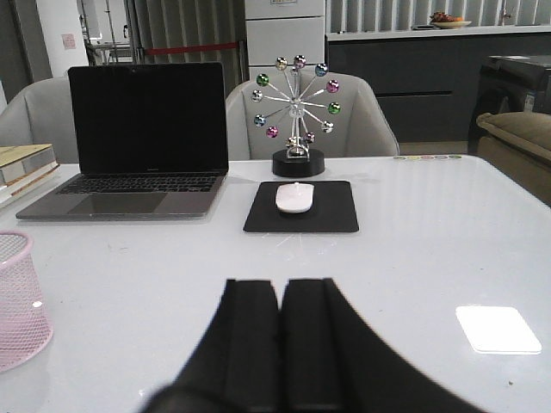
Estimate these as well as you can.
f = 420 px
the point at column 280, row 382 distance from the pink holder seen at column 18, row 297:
14 inches
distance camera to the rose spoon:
no rose spoon visible
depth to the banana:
can't see any banana
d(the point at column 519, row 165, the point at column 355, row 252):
41 inches
